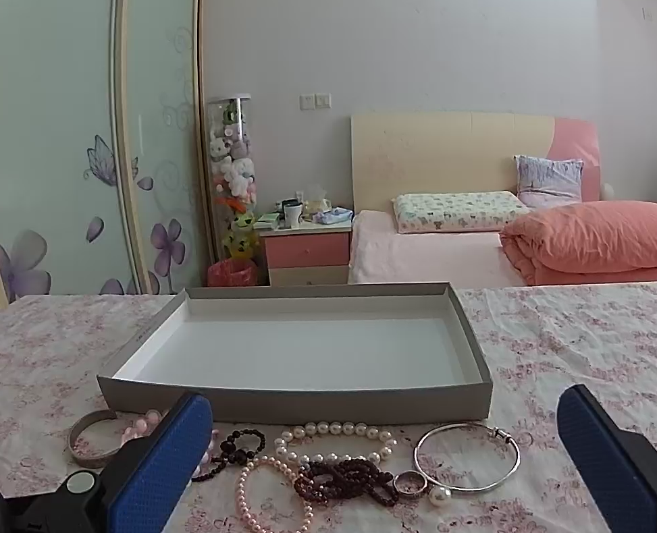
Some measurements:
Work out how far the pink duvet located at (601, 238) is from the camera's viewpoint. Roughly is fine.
109 centimeters

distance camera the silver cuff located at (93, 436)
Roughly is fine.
29 centimeters

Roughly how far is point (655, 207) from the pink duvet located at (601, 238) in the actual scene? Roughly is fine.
36 centimeters

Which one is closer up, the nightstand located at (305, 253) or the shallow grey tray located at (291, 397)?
the shallow grey tray

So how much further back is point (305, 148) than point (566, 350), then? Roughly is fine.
200 centimeters

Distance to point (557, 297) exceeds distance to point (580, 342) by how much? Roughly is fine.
11 centimeters

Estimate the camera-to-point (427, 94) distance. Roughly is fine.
219 centimeters

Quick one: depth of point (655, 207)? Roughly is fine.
116 centimeters

